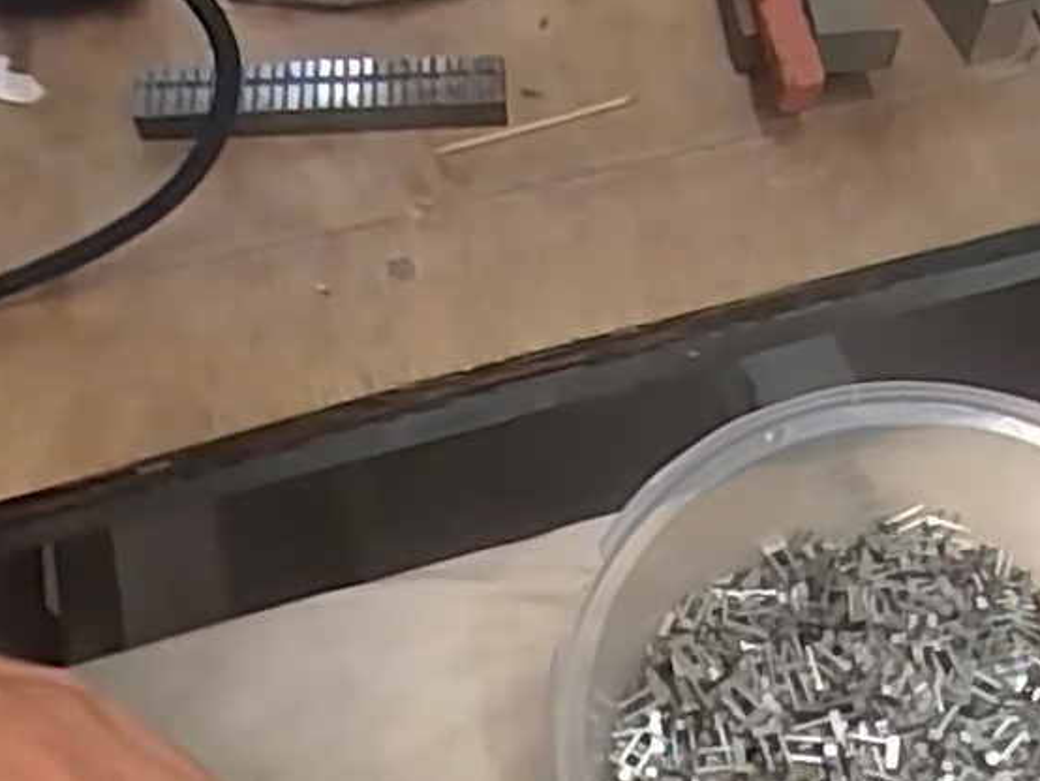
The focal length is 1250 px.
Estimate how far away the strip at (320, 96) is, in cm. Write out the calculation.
Edge pixels: (132, 103), (506, 89)
Real size ≈ 10.2 cm
Size in pixels = √((506 - 132)² + (103 - 89)²) = 374 px
Depth = focal length · real size / size in pixels = 1250 · 10.2 / 374 = 34.1 cm
